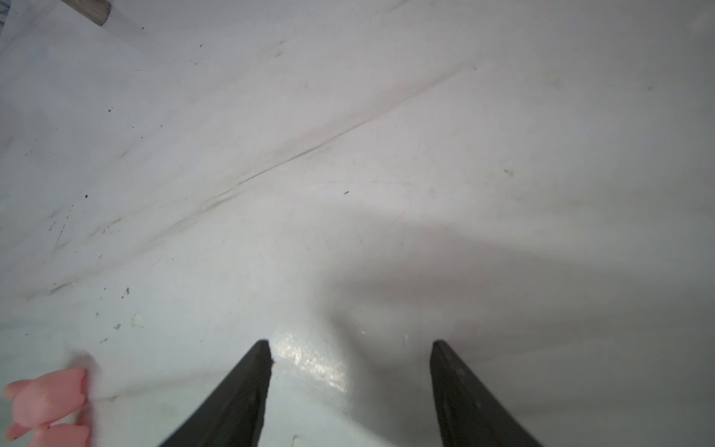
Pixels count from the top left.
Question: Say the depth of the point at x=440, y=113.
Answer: Roughly 11.2 cm.

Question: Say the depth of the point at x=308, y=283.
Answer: Roughly 12.6 cm.

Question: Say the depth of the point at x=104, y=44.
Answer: Roughly 24.9 cm.

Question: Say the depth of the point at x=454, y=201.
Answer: Roughly 10.5 cm.

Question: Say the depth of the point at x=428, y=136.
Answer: Roughly 11.3 cm.

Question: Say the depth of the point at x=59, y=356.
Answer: Roughly 20.0 cm.

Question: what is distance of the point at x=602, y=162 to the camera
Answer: Roughly 8.8 cm.

